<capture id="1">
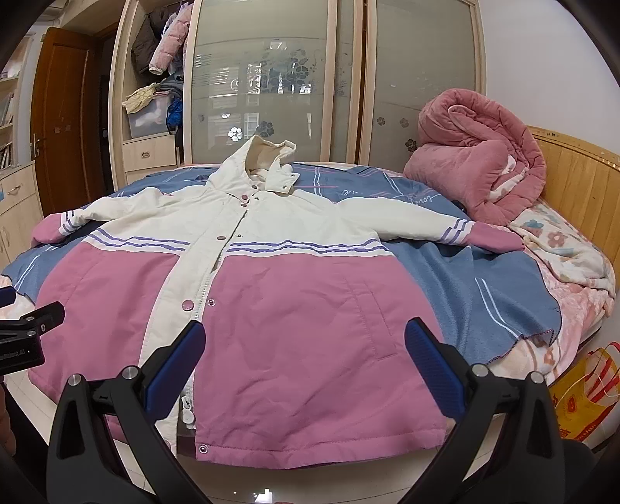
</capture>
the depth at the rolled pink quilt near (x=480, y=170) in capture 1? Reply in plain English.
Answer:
Measured from the camera, the rolled pink quilt near (x=480, y=170) in capture 1 is 0.616 m away.
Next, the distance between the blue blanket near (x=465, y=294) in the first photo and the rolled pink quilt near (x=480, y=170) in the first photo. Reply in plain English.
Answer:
Measured point to point, the blue blanket near (x=465, y=294) in the first photo and the rolled pink quilt near (x=480, y=170) in the first photo are 0.618 m apart.
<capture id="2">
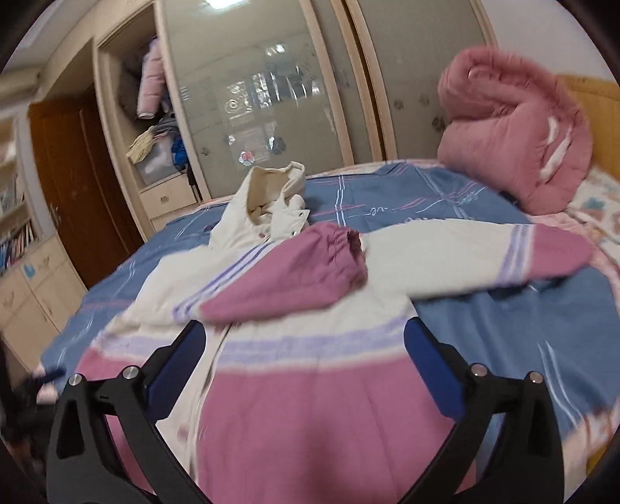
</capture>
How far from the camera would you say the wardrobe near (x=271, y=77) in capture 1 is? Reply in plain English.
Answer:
Looking through the camera, the wardrobe near (x=271, y=77) in capture 1 is about 0.988 m away.
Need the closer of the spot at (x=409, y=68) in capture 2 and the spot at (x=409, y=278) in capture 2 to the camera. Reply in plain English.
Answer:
Comparing the spot at (x=409, y=68) in capture 2 with the spot at (x=409, y=278) in capture 2, the nearer to the camera is the spot at (x=409, y=278) in capture 2.
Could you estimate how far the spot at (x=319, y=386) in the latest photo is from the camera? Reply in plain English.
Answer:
As far as I can tell, the spot at (x=319, y=386) in the latest photo is 0.204 m from the camera.
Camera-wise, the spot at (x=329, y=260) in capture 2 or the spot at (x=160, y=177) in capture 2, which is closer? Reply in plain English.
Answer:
Between the spot at (x=329, y=260) in capture 2 and the spot at (x=160, y=177) in capture 2, the one more in the foreground is the spot at (x=329, y=260) in capture 2.
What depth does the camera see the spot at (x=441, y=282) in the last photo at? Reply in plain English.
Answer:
Measured from the camera, the spot at (x=441, y=282) in the last photo is 0.273 m away.
